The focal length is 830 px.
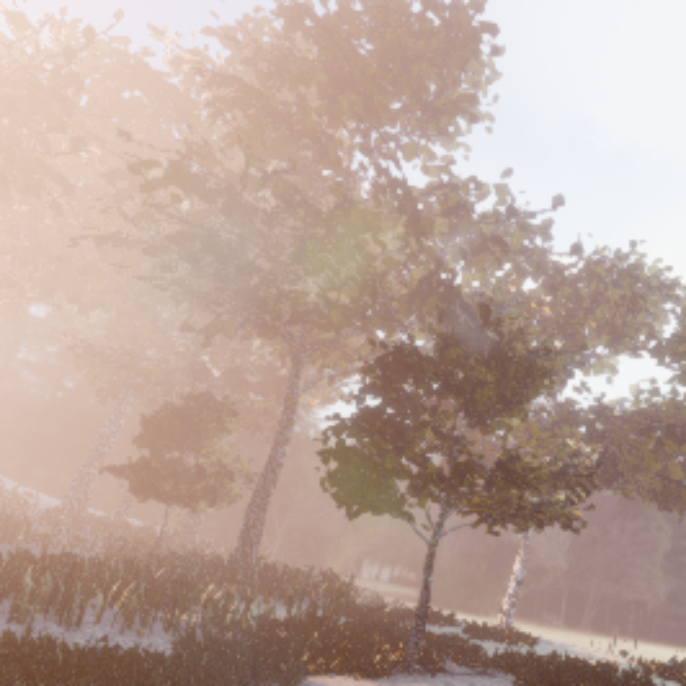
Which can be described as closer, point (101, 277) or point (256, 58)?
point (256, 58)

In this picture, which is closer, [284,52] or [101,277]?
[284,52]

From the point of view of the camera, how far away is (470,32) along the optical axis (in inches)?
1386

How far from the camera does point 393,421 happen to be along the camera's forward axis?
2165cm

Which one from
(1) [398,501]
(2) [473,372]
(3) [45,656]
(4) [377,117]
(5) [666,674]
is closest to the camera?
(3) [45,656]

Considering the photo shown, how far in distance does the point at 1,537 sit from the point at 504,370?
104 feet

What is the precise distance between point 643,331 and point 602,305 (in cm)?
359

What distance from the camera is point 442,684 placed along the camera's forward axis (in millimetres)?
19559

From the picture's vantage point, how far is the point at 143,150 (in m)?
59.6

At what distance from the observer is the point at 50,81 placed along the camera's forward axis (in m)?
42.1

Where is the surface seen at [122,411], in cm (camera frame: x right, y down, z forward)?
(-1327, 380, 5844)

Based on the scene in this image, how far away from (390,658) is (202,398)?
2396cm

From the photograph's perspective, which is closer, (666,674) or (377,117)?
(666,674)

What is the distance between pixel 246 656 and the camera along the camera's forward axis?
17.5 metres

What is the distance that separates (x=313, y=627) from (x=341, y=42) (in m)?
23.2

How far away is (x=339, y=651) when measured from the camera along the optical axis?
19.7 meters

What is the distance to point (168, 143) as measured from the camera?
6010 cm

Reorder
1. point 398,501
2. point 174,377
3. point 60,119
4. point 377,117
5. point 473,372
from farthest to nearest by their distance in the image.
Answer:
point 174,377
point 60,119
point 377,117
point 398,501
point 473,372

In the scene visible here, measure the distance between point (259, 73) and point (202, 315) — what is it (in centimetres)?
2100

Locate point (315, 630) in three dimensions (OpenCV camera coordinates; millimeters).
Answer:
(-391, 7359, 23609)

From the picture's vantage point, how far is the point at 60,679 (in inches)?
585

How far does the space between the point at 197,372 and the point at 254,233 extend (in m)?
19.3

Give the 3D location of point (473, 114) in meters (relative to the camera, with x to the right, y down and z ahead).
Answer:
(6.03, -10.58, 36.57)
